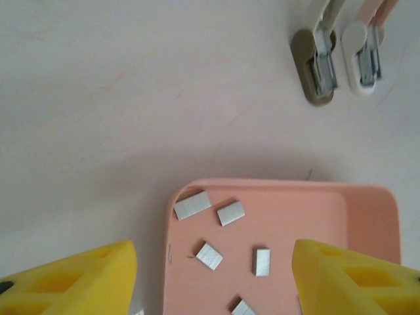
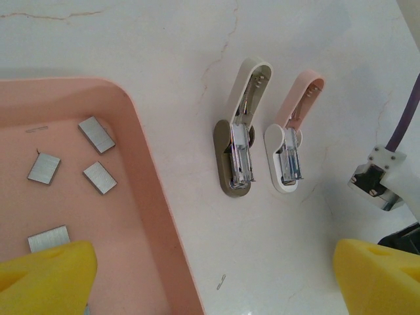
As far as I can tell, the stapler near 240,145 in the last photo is 21.8 cm from the camera.
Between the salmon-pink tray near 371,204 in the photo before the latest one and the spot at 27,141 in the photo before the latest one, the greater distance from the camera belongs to the salmon-pink tray near 371,204 in the photo before the latest one.
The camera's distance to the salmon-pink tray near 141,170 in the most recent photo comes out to 16.6 cm.
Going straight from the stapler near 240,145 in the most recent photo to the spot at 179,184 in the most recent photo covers 6.0 cm.
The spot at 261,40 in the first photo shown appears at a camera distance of 21.8 cm.
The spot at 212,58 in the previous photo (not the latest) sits 20.1 cm from the camera.
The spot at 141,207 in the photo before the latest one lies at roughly 17.4 cm from the camera.
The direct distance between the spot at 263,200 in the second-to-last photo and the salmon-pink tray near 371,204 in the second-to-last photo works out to 9.2 cm.
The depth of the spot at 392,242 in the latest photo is 20.1 cm.
